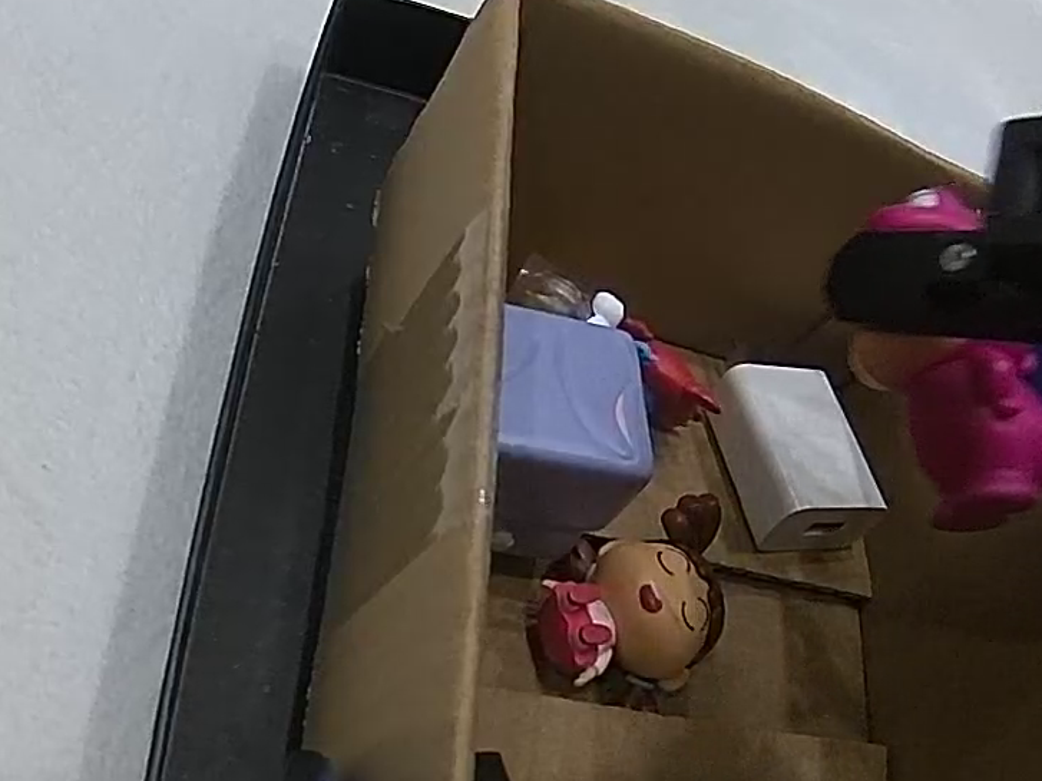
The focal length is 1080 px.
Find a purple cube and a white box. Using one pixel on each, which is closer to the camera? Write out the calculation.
Purple cube: at (572, 416), depth ≈ 19.9 cm
White box: at (804, 480), depth ≈ 24.2 cm
Comparison: 19.9 < 24.2
Closer to the camera: purple cube
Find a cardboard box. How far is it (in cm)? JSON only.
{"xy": [955, 714], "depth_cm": 21.8}
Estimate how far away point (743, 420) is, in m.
0.25
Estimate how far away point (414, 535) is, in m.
0.15
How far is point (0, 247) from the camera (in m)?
0.24
